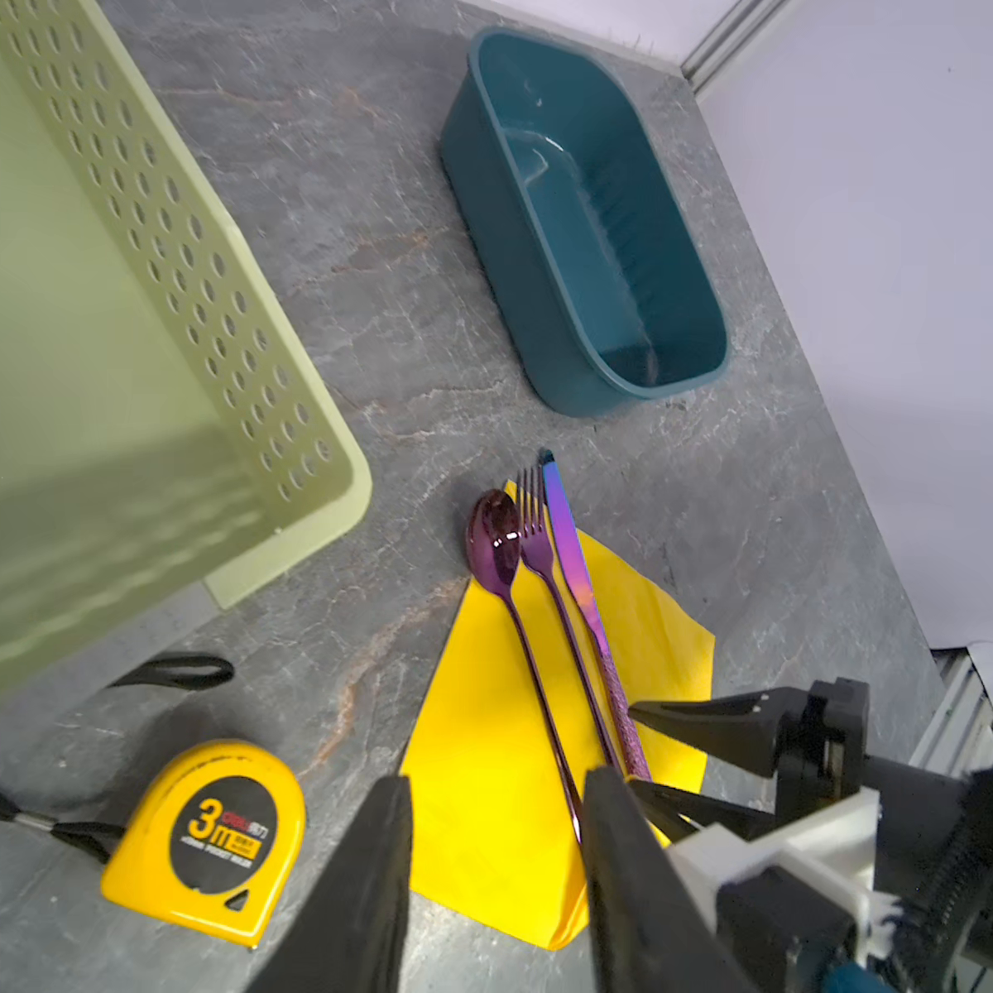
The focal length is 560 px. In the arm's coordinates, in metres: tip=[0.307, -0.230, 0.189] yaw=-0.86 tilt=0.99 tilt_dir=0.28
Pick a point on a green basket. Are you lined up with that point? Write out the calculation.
Green basket: pixel (11, 419)
Where the gripper would land, going straight down: (271, 775)
Error right in the picture ≈ -0.109 m
Error up in the picture ≈ 0.119 m
Picture right, in the arm's axes = (cos(yaw), sin(yaw)) = (cos(-0.86), sin(-0.86)) = (0.652, -0.758)
Picture up, in the arm's axes = (-sin(yaw), cos(yaw)) = (0.758, 0.652)
Move = error right × picture right + error up × picture up = -0.109 × (0.652, -0.758) + 0.119 × (0.758, 0.652) = (0.019, 0.160) m
Target = tip + move = (0.307, -0.230) + (0.019, 0.160) = (0.326, -0.070) m
Distance to move = √(0.019² + 0.160²) = 0.161 m
Lined up (within 0.02 m)? 0.161 ≥ 0.02, so no
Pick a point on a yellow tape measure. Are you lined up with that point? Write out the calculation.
Yellow tape measure: pixel (204, 856)
Where the gripper would land, going straight down: (271, 775)
Error right in the picture ≈ -0.019 m
Error up in the picture ≈ -0.023 m
Picture right, in the arm's axes = (cos(yaw), sin(yaw)) = (cos(-0.86), sin(-0.86)) = (0.652, -0.758)
Picture up, in the arm's axes = (-sin(yaw), cos(yaw)) = (0.758, 0.652)
Move = error right × picture right + error up × picture up = -0.019 × (0.652, -0.758) + (-0.023) × (0.758, 0.652) = (-0.030, -0.001) m
Target = tip + move = (0.307, -0.230) + (-0.030, -0.001) = (0.277, -0.231) m
Distance to move = √((-0.030)² + (-0.001)²) = 0.030 m
Lined up (within 0.02 m)? 0.030 ≥ 0.02, so no
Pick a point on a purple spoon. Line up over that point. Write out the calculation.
Purple spoon: pixel (496, 522)
Where the gripper would land, going straight down: (271, 775)
Error right in the picture ≈ 0.103 m
Error up in the picture ≈ 0.112 m
Picture right, in the arm's axes = (cos(yaw), sin(yaw)) = (cos(-0.86), sin(-0.86)) = (0.652, -0.758)
Picture up, in the arm's axes = (-sin(yaw), cos(yaw)) = (0.758, 0.652)
Move = error right × picture right + error up × picture up = 0.103 × (0.652, -0.758) + 0.112 × (0.758, 0.652) = (0.152, -0.005) m
Target = tip + move = (0.307, -0.230) + (0.152, -0.005) = (0.459, -0.235) m
Distance to move = √(0.152² + (-0.005)²) = 0.152 m
Lined up to begin with (within 0.02 m)? 0.152 ≥ 0.02, so no
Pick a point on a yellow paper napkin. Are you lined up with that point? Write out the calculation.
Yellow paper napkin: pixel (496, 863)
Where the gripper would land, going straight down: (271, 775)
Error right in the picture ≈ 0.117 m
Error up in the picture ≈ -0.041 m
Picture right, in the arm's axes = (cos(yaw), sin(yaw)) = (cos(-0.86), sin(-0.86)) = (0.652, -0.758)
Picture up, in the arm's axes = (-sin(yaw), cos(yaw)) = (0.758, 0.652)
Move = error right × picture right + error up × picture up = 0.117 × (0.652, -0.758) + (-0.041) × (0.758, 0.652) = (0.045, -0.115) m
Target = tip + move = (0.307, -0.230) + (0.045, -0.115) = (0.352, -0.345) m
Distance to move = √(0.045² + (-0.115)²) = 0.123 m
Lined up (within 0.02 m)? 0.123 ≥ 0.02, so no
